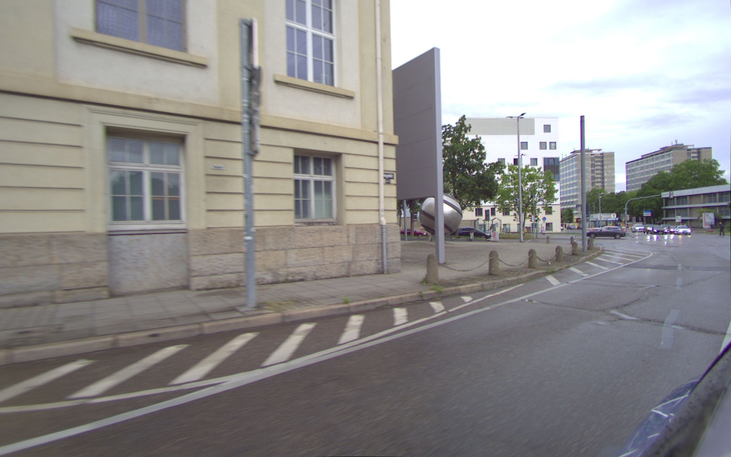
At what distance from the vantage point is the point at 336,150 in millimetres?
10447

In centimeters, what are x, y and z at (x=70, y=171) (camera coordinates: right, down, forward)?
(-543, -95, 708)

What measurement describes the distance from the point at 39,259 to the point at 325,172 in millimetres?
6576

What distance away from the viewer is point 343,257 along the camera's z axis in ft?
34.4

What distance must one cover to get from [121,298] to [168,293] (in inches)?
32.4

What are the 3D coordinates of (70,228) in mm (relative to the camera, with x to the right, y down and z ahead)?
(-5424, 82, 7065)

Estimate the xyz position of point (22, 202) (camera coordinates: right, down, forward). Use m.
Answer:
(-5.98, -0.37, 6.68)

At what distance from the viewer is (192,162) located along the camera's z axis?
328 inches

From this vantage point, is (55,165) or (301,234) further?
(301,234)

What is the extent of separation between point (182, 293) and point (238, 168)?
2956 mm

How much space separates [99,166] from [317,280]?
5244 mm

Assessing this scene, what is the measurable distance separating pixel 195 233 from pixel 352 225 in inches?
164

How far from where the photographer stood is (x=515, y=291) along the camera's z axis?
915cm

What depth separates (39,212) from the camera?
22.3 feet

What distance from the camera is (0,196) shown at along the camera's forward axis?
650 cm

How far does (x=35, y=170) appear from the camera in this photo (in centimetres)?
678

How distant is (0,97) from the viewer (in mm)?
6527

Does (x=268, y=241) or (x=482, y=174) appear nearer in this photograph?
(x=268, y=241)

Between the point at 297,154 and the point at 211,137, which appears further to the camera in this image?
the point at 297,154

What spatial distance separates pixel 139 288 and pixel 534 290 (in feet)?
29.7

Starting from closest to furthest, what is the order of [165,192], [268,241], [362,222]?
[165,192]
[268,241]
[362,222]

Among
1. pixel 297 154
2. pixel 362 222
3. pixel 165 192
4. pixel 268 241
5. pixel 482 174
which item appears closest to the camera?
pixel 165 192

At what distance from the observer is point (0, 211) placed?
21.3 feet
